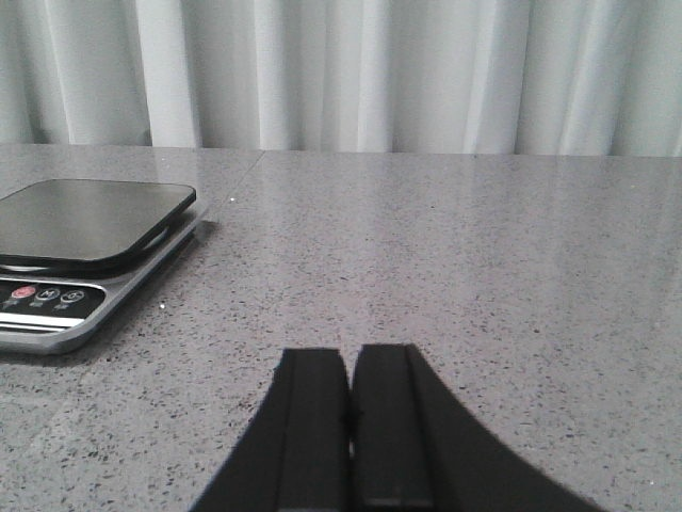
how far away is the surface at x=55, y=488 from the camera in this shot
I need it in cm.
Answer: Approx. 20.3 cm
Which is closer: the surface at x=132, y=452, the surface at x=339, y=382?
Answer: The surface at x=339, y=382
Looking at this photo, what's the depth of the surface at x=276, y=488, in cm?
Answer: Approx. 6.7 cm
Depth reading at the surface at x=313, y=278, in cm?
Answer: Approx. 36.2 cm
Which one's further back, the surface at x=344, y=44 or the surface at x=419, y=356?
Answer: The surface at x=344, y=44
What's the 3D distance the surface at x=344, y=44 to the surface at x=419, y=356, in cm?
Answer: Approx. 63.0 cm
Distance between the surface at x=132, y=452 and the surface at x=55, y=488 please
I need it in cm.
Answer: Approx. 2.9 cm
